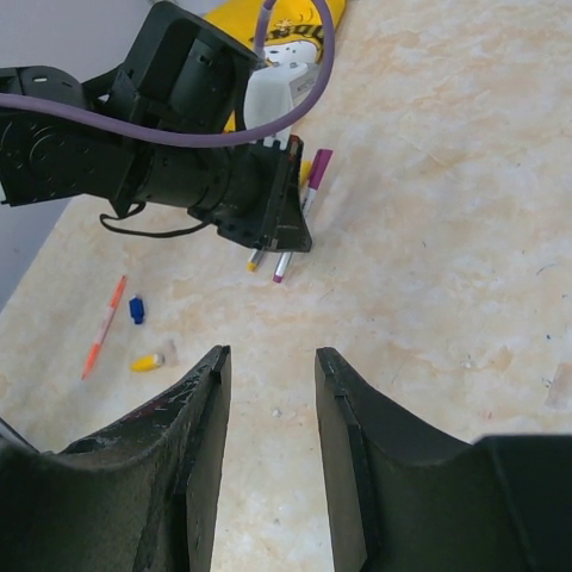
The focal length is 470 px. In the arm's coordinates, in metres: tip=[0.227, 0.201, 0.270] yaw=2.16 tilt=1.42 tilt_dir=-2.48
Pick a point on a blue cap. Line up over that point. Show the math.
Blue cap: pixel (136, 304)
Going straight down, the gripper lands at: (430, 473)
Error right in the image ~ -0.310 m
Error up in the image ~ 0.212 m
Image right, in the arm's axes = (cos(yaw), sin(yaw)) = (cos(2.16), sin(2.16)) = (-0.556, 0.831)
Image up, in the arm's axes = (-sin(yaw), cos(yaw)) = (-0.831, -0.556)
Move = error right * image right + error up * image up = -0.310 * (-0.556, 0.831) + 0.212 * (-0.831, -0.556) = (-0.004, -0.375) m
Goal = tip + move = (0.227, 0.201) + (-0.004, -0.375) = (0.223, -0.174) m
Length of the move = sqrt((-0.004)**2 + (-0.375)**2) = 0.375 m
Already lined up (within 0.02 m)? 0.375 >= 0.02, so no
